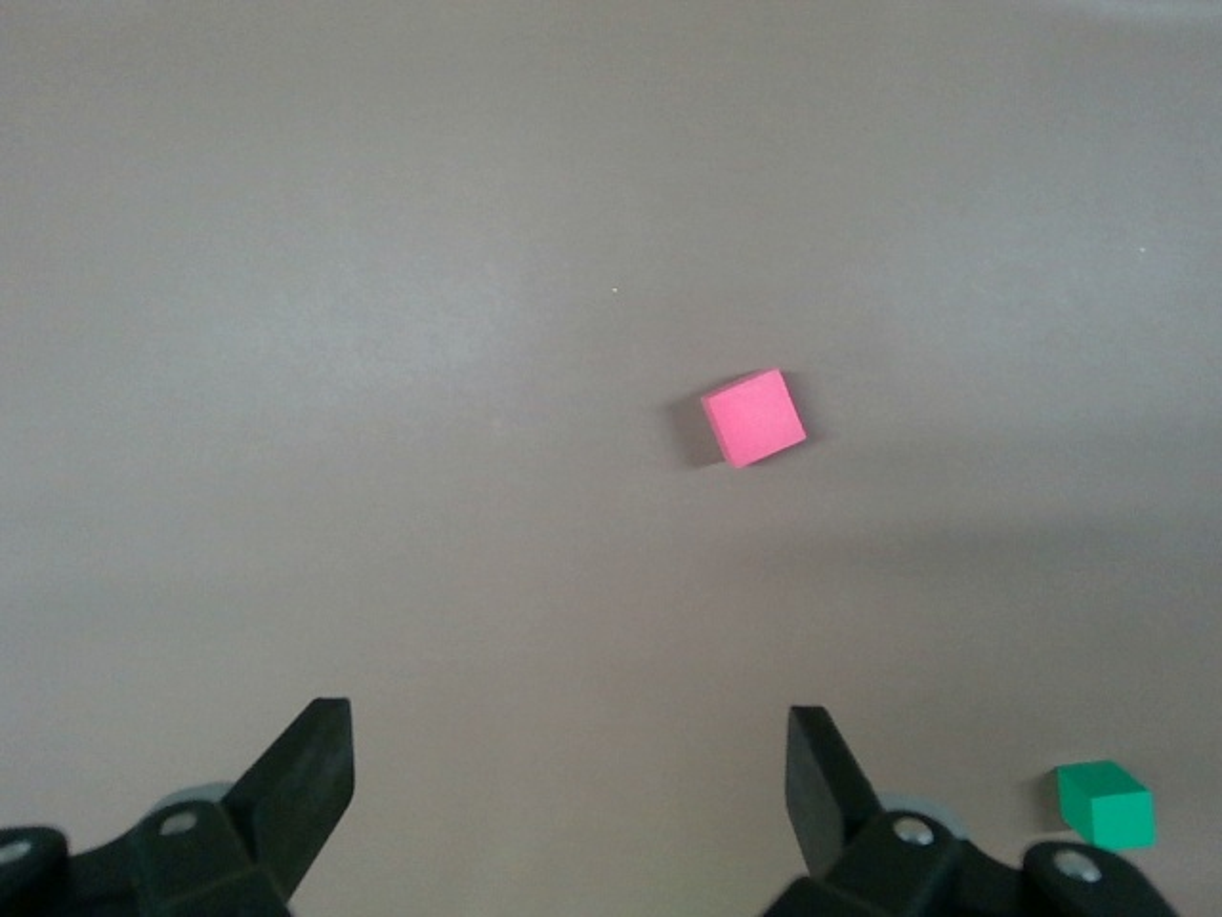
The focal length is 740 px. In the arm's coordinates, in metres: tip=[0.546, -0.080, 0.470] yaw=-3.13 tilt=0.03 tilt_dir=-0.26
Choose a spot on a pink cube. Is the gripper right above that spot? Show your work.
Pink cube: at (753, 415)
Going straight down, the gripper lands at: (624, 495)
Offset right in the image ≈ 0.102 m
Offset up in the image ≈ 0.067 m
Image right, in the arm's axes = (cos(yaw), sin(yaw)) = (cos(-3.13), sin(-3.13)) = (-1.000, -0.012)
Image up, in the arm's axes = (-sin(yaw), cos(yaw)) = (0.012, -1.000)
Move = offset right * image right + offset up * image up = 0.102 * (-1.000, -0.012) + 0.067 * (0.012, -1.000) = (-0.101, -0.068) m
Target = tip + move = (0.546, -0.080) + (-0.101, -0.068) = (0.445, -0.148) m
Length of the move = sqrt((-0.101)^2 + (-0.068)^2) = 0.122 m
Lined up (within 0.02 m)? 0.122 >= 0.02, so no
